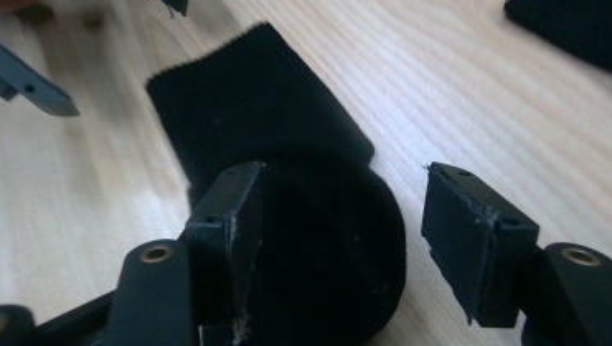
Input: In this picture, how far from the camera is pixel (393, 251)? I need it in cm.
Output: 11.8 cm
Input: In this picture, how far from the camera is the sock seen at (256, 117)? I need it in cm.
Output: 16.6 cm
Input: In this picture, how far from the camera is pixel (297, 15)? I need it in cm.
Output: 19.6 cm
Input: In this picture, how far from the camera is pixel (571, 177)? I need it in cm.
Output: 13.7 cm
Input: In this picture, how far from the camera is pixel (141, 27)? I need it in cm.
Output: 20.8 cm
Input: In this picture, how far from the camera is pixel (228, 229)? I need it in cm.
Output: 7.1 cm
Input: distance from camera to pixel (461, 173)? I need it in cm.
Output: 9.4 cm
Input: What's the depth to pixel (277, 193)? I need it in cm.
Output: 13.7 cm
